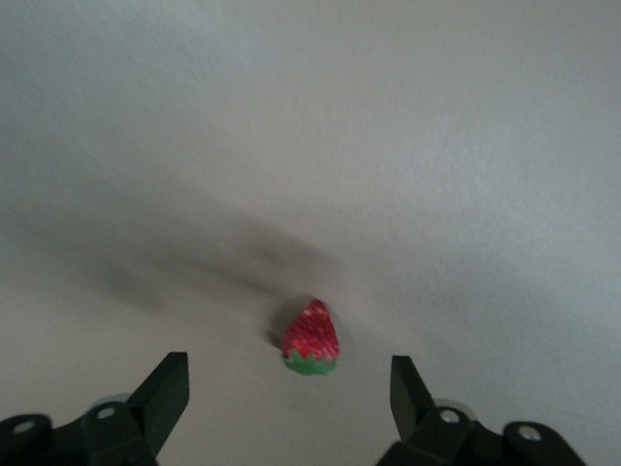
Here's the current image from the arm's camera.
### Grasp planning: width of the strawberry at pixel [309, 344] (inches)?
1.0 inches

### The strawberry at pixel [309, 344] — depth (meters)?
Roughly 0.181 meters.

